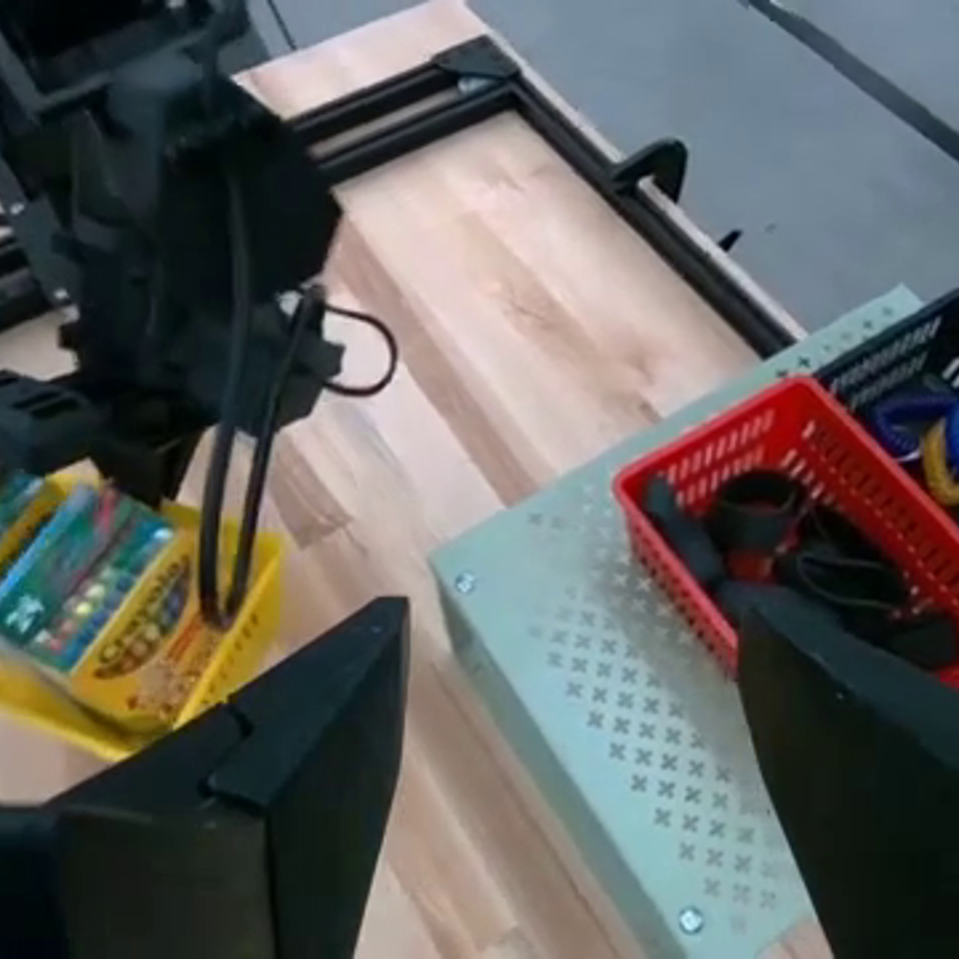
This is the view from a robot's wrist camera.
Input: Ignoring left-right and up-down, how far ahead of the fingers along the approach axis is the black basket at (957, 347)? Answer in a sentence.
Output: To be level with the black basket at (957, 347), the gripper must still advance 342 millimetres.
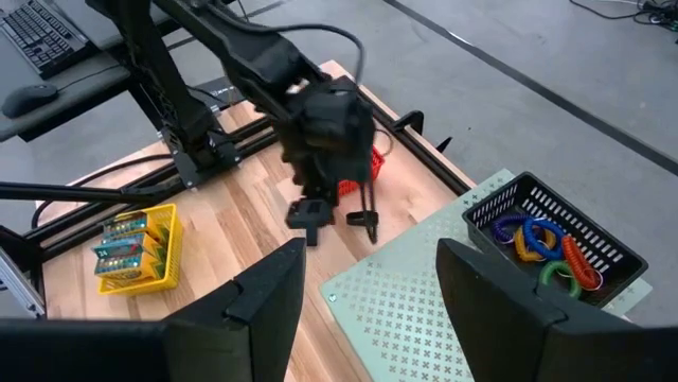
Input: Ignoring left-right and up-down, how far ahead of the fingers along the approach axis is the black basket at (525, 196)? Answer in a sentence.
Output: To be level with the black basket at (525, 196), the gripper must still advance 317 millimetres.
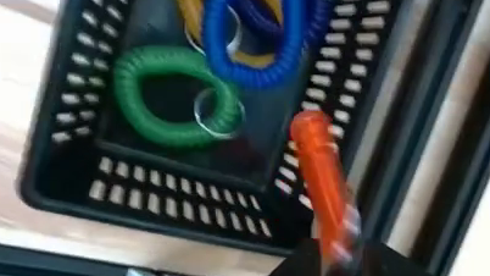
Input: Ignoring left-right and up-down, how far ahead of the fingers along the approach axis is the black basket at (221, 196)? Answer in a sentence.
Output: To be level with the black basket at (221, 196), the gripper must still advance 76 millimetres.
